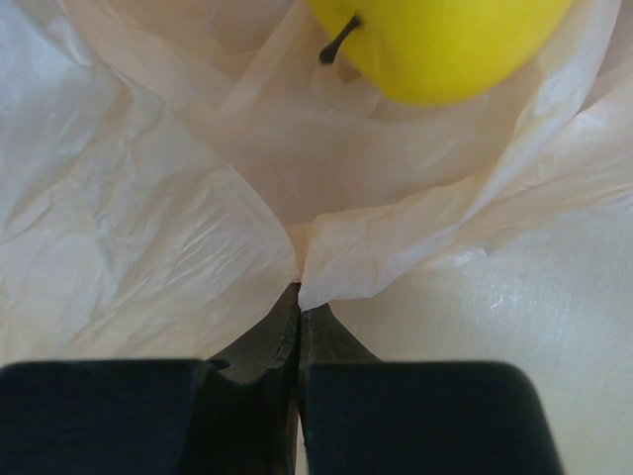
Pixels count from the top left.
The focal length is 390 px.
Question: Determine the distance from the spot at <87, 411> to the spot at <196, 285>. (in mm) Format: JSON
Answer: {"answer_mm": 156}

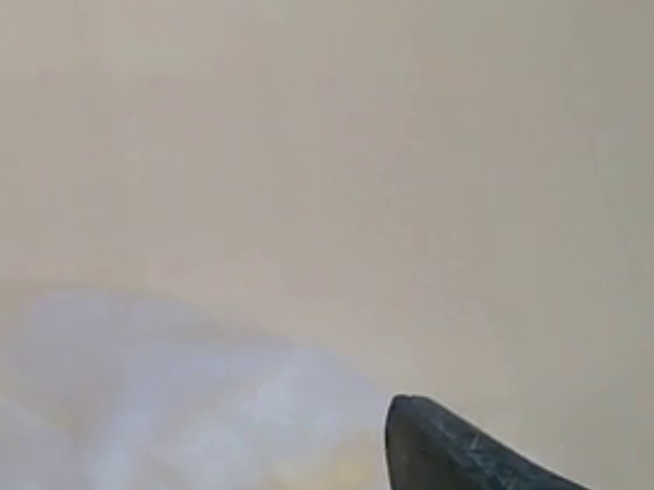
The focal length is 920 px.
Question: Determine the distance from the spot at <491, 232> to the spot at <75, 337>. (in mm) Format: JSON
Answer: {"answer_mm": 240}

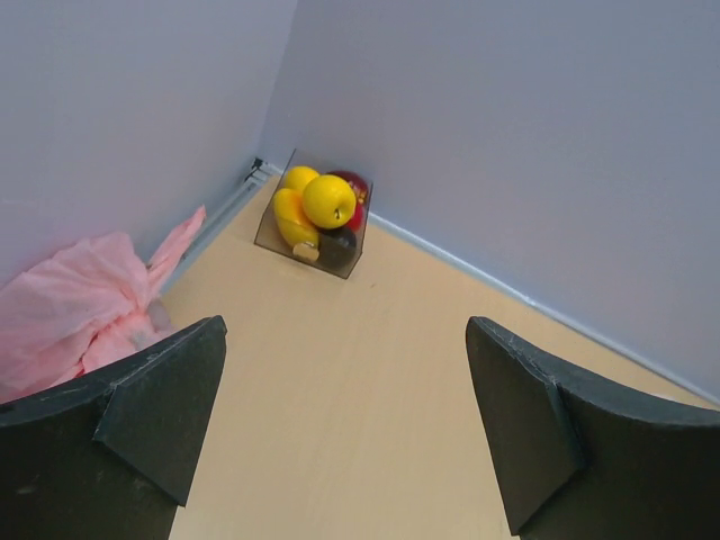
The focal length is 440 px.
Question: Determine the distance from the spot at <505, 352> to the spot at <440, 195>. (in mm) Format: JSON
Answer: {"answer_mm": 741}

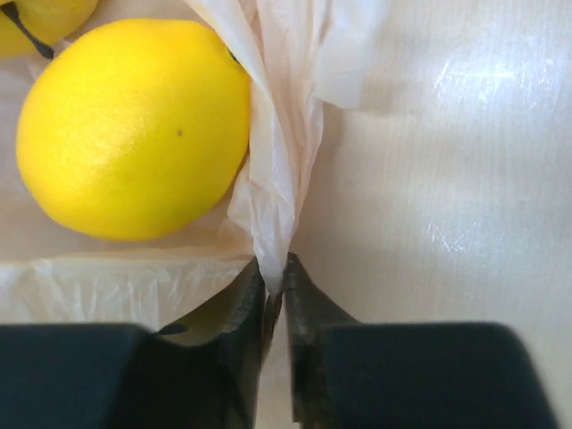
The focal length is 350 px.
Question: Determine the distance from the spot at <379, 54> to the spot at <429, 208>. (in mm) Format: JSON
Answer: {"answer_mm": 62}

